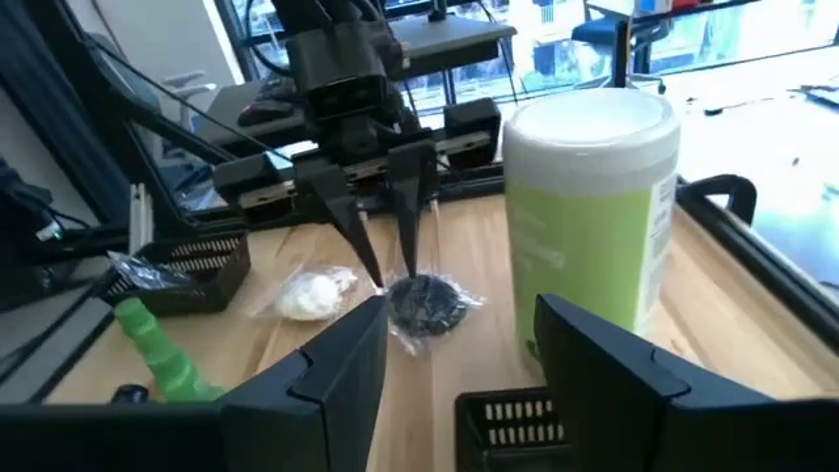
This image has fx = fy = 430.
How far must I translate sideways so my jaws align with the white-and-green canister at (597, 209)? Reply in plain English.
Seen from the wrist camera, the white-and-green canister at (597, 209) is offset from the fingertips by 8.4 centimeters to the right.

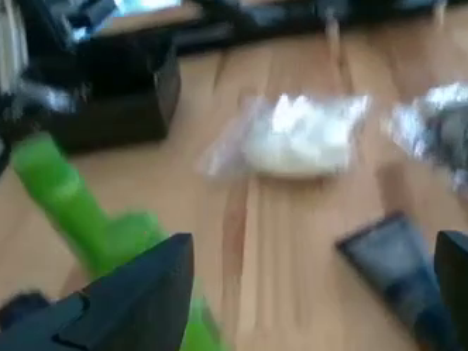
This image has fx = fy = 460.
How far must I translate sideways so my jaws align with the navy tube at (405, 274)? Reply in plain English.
Seen from the wrist camera, the navy tube at (405, 274) is offset from the fingertips by 5.1 centimeters to the right.

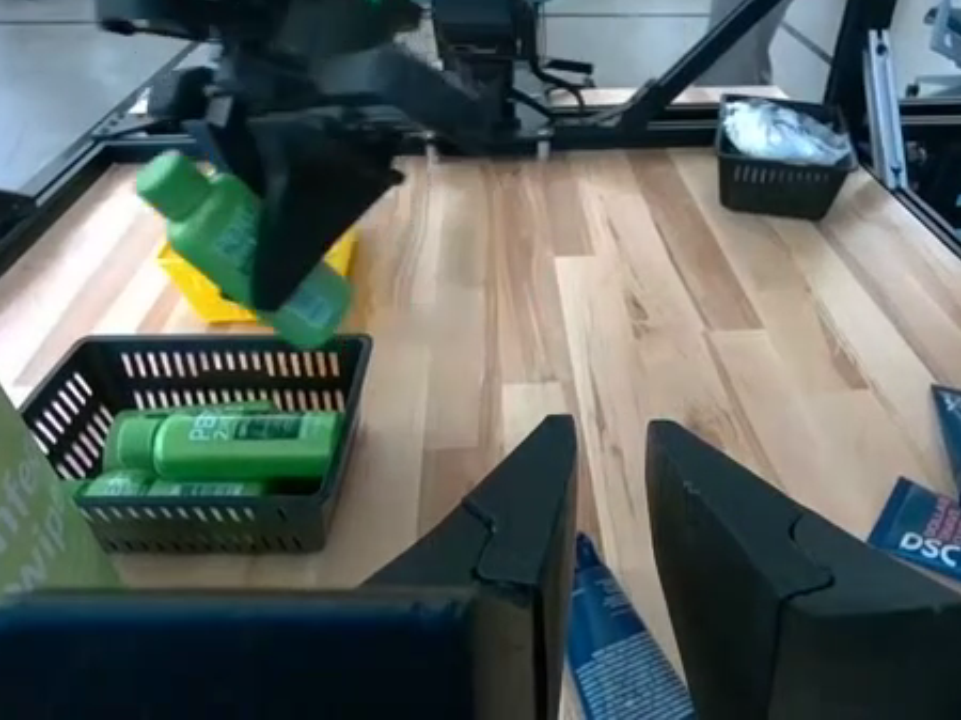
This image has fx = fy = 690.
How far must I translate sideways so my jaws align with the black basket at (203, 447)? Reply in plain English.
Seen from the wrist camera, the black basket at (203, 447) is offset from the fingertips by 16.8 centimeters to the left.

